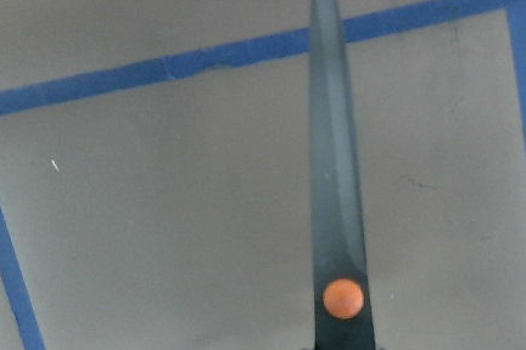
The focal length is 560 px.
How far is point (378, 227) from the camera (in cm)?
25.8
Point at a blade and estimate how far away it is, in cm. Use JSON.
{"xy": [343, 340], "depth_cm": 14.6}
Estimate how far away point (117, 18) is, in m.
0.244
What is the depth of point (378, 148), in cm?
25.2
